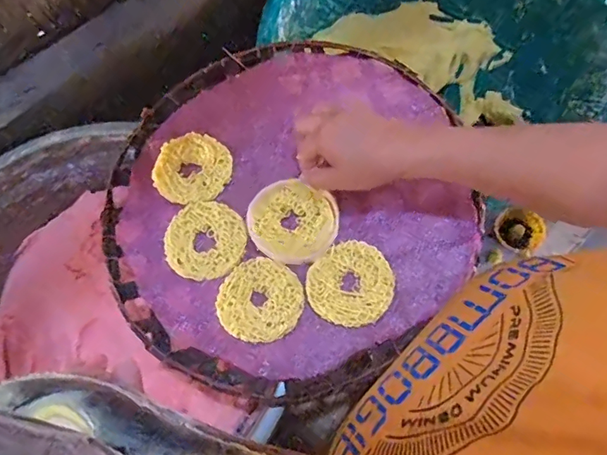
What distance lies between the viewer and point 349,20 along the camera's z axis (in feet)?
2.433

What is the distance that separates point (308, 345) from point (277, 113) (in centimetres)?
25.7

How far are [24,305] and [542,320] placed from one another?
56.9cm

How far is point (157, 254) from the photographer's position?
477 millimetres

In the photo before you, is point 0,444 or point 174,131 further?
point 174,131

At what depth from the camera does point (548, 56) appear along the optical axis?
65.5cm

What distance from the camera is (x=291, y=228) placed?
0.469 metres

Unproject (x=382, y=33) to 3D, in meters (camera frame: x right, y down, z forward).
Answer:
(0.126, -0.312, 0.757)

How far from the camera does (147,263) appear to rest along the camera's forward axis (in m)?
0.473

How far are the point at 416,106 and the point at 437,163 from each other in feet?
0.399

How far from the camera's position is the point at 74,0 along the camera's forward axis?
26.06 inches

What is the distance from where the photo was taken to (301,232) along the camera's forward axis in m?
0.464

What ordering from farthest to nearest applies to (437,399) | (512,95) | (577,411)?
(512,95)
(437,399)
(577,411)

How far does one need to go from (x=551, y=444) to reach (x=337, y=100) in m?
0.398

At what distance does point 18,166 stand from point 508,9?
0.692 metres

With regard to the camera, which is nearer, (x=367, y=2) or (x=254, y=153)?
(x=254, y=153)

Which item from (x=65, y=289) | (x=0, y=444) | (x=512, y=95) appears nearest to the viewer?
(x=0, y=444)

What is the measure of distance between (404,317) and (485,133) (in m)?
0.174

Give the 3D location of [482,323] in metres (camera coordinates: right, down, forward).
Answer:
(0.119, 0.064, 0.312)

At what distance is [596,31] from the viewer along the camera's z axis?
0.587 m

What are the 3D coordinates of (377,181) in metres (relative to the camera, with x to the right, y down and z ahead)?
(0.067, -0.042, 0.424)

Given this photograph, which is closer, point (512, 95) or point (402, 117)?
point (402, 117)

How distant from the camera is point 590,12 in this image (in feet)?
1.945
